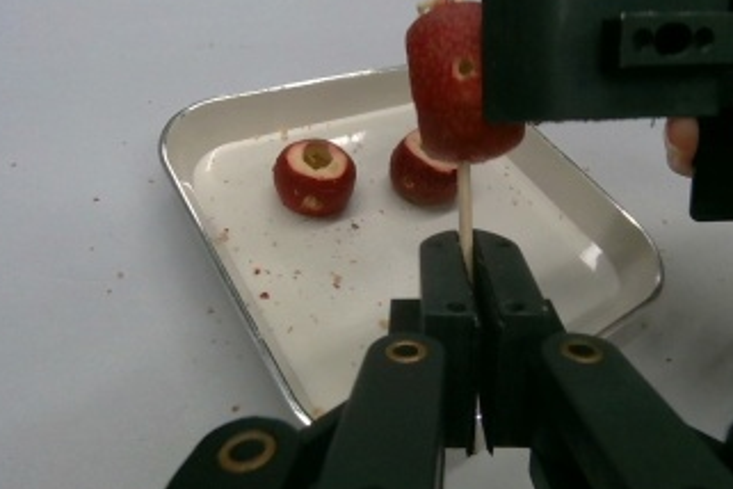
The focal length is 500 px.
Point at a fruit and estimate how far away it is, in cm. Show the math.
Position in the image: (444, 78)
Opposite edges: (428, 9), (482, 160)
Apparent size = sqrt((482 - 428)^2 + (160 - 9)^2) = 160 px
Actual size ≈ 2.9 cm
Distance from the camera = focal length * actual size / apparent size = 500 * 2.9 / 160 = 9.1 cm
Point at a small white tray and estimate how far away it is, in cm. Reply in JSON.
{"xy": [176, 140], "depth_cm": 17.6}
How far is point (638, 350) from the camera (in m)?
0.181
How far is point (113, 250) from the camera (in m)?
0.159
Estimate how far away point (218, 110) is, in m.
0.189
